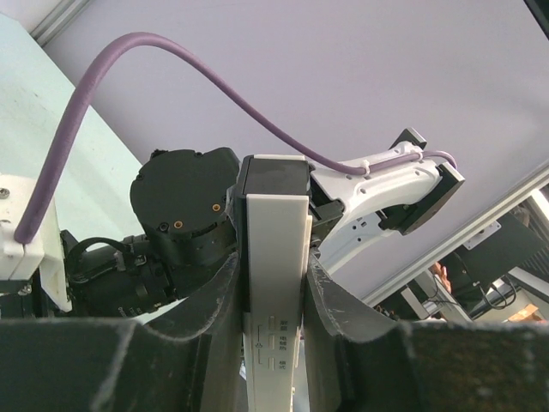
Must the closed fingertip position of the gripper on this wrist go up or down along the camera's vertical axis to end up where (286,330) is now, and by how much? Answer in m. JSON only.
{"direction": "down", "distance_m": 0.030}

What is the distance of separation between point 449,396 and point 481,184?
0.942m

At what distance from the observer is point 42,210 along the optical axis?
0.485ft

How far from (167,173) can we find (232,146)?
65.6cm

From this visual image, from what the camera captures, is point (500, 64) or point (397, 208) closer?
point (397, 208)

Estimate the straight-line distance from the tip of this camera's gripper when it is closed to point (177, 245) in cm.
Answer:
7.0

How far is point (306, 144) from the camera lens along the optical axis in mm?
823

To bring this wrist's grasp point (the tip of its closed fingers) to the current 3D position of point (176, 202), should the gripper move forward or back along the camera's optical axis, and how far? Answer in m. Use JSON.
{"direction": "forward", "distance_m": 0.034}

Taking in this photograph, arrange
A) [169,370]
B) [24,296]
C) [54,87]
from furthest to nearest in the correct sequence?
[54,87] → [24,296] → [169,370]

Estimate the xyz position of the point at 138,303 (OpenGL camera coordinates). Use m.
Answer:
(-0.097, -0.066, -0.232)

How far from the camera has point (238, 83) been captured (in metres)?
0.801

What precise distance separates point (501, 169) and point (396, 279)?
0.374 m

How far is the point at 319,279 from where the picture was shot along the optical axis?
10.8 centimetres

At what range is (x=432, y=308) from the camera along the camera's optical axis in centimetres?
100.8

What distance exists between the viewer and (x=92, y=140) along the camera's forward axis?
25.64 inches

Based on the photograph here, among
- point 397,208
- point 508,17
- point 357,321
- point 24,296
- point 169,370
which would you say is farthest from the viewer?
point 508,17

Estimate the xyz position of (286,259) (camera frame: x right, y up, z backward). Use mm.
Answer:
(3, -17, -111)

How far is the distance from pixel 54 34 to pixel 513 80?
43.09 inches

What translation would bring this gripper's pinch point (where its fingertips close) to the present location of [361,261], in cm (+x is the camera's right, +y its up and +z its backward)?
(22.2, -12.0, -72.8)

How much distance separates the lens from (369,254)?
87.3 centimetres

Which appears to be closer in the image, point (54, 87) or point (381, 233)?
point (381, 233)

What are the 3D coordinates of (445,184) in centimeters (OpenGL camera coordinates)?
(19.3, 2.7, -38.3)

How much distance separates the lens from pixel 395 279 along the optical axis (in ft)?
2.835

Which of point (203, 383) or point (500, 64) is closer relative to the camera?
point (203, 383)

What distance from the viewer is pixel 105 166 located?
0.628m

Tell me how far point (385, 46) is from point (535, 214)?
3543 mm

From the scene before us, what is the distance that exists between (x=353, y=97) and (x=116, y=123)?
58.6 centimetres
